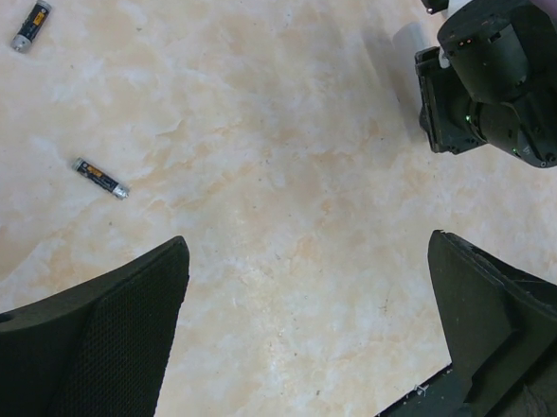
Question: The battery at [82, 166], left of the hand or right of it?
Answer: Left

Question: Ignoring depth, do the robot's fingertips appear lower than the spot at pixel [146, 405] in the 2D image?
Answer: No

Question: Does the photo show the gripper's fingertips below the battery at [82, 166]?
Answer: Yes

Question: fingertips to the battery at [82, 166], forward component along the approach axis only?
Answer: About 122 mm

